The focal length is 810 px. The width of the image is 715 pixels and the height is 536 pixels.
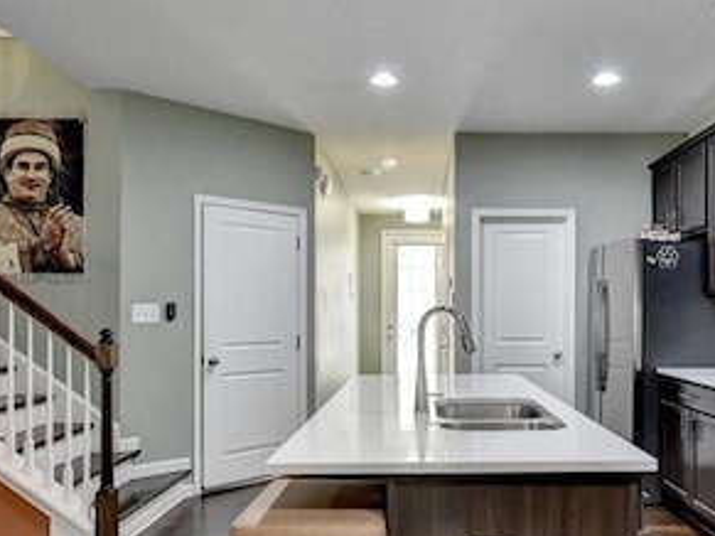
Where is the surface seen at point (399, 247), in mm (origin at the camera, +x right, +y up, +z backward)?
(591, 263, -10868)

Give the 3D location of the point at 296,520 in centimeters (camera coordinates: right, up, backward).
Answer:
(-14, -61, -194)

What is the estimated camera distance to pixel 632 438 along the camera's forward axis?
478 centimetres

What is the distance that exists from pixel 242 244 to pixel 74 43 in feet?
6.28

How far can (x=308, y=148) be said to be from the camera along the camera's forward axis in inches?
255

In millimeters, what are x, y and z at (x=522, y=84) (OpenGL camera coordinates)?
(997, 1087, -4830)

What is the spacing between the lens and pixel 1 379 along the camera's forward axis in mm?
4781

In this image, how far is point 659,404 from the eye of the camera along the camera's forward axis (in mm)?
4707

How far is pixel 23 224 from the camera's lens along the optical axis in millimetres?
5553

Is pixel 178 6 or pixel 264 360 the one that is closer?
pixel 178 6

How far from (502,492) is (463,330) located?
79 centimetres

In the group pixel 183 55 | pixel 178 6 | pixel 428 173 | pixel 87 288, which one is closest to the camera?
pixel 178 6

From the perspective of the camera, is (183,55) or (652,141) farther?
(652,141)

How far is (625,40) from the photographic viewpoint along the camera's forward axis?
4.04 meters

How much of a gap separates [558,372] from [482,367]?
58 centimetres

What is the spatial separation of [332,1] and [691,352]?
2.96 m

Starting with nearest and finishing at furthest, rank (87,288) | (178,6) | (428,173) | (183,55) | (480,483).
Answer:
(480,483) < (178,6) < (183,55) < (87,288) < (428,173)

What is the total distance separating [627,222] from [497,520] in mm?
4528

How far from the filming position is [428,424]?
249 cm

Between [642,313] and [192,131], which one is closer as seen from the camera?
[642,313]

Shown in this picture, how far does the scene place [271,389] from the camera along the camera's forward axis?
6119 millimetres

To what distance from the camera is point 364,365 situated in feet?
35.2

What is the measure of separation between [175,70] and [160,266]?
1332 millimetres
